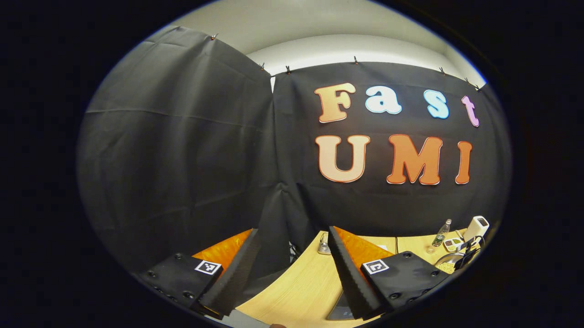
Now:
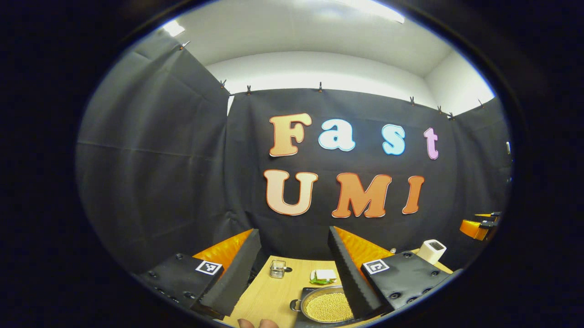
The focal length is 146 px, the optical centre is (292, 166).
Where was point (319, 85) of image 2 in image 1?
[354, 59]
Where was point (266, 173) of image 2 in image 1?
[318, 139]
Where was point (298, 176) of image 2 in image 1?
[350, 139]
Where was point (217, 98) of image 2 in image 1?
[260, 78]
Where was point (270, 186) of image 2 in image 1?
[322, 152]
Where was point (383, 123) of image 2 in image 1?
[423, 89]
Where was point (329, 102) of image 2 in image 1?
[368, 72]
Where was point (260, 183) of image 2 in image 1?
[311, 151]
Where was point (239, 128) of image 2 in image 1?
[286, 102]
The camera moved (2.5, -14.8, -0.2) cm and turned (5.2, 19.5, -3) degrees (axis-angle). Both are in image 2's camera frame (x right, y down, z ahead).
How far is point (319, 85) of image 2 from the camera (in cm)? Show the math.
In image 1: (354, 59)
Lens distortion: too large to triangulate
Depth: about 102.1 cm
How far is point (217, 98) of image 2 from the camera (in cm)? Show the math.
In image 1: (260, 78)
Lens distortion: too large to triangulate
Depth: about 79.4 cm
